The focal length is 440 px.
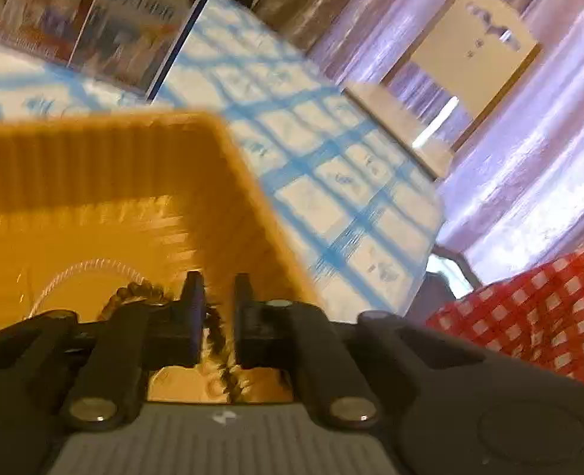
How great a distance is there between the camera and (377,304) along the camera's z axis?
0.479 meters

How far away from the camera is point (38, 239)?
0.888 ft

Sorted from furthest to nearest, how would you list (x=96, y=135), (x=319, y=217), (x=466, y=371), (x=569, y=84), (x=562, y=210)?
(x=562, y=210), (x=569, y=84), (x=319, y=217), (x=96, y=135), (x=466, y=371)

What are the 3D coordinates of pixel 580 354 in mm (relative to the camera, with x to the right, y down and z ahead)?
(485, 209, 608)

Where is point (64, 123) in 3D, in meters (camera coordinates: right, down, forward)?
(-0.148, -0.072, 0.256)

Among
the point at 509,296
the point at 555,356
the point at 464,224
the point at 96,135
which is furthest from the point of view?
the point at 464,224

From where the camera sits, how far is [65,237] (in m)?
0.282

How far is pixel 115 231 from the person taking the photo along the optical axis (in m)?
0.303

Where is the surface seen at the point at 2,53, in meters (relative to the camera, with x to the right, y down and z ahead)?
(-0.304, -0.188, 0.366)

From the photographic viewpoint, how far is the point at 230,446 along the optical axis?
57mm

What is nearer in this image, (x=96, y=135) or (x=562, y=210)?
(x=96, y=135)

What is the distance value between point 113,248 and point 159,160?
0.074m

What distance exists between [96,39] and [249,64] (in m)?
0.361

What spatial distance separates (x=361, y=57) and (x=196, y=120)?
4.889ft

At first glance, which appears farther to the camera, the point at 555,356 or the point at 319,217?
the point at 555,356

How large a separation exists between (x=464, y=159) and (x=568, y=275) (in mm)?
936

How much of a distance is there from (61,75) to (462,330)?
88.6cm

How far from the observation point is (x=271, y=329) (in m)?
0.103

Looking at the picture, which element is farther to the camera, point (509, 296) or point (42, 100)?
point (509, 296)

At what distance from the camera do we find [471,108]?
4.755 ft

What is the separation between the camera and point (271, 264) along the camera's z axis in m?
0.265

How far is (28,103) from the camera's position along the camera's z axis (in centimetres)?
34.9

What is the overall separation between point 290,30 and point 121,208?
5.569ft
